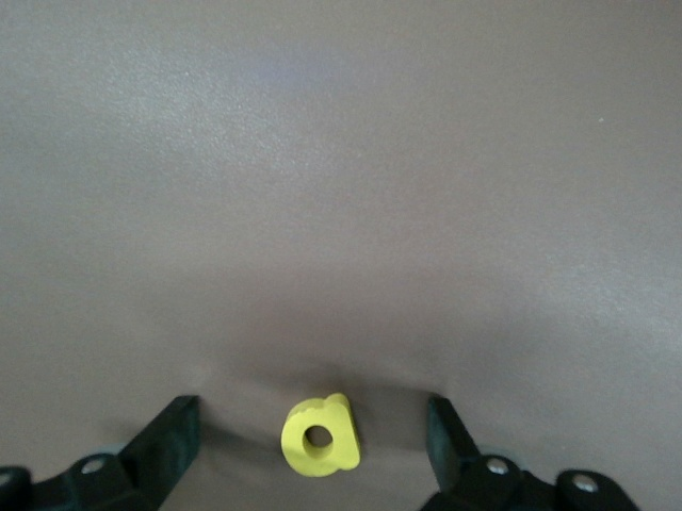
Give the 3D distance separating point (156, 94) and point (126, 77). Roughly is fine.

1 centimetre.

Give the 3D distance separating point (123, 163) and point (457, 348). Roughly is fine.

13 centimetres.

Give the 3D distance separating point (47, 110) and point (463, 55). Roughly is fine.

14 centimetres.

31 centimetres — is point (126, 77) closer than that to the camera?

Yep.

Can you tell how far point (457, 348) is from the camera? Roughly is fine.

15 centimetres.

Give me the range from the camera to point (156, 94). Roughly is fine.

14 centimetres.

